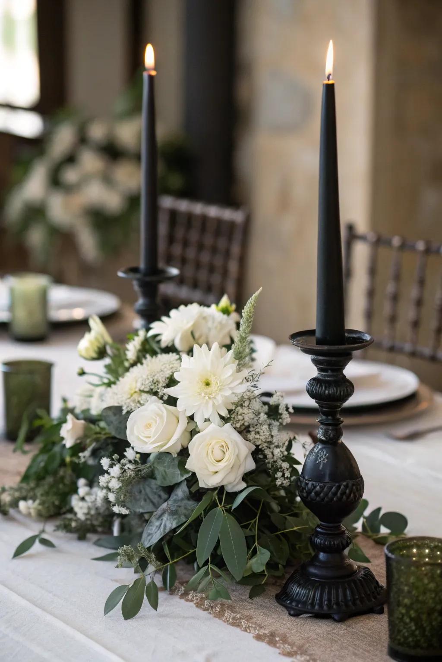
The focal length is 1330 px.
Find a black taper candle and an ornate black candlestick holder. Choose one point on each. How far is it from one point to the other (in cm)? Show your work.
Black taper candle: at (329, 230), depth ≈ 112.2 cm
Ornate black candlestick holder: at (330, 496), depth ≈ 115.1 cm
Gap in the image plane ≈ 22.8 cm
Depth gap = 115.1 - 112.2 = 2.9 cm
Distance = √(gap in the image plane² + depth gap²) = √(22.8² + 2.9²) = 23.0 cm
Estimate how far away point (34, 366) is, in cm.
160.8
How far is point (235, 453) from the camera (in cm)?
117.3
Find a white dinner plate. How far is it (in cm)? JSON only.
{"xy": [356, 370], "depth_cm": 173.3}
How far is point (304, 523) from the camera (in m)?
1.232
